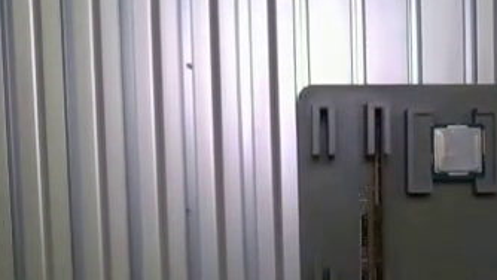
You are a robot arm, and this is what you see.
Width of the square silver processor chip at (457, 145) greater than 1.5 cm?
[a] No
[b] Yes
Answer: [b] Yes
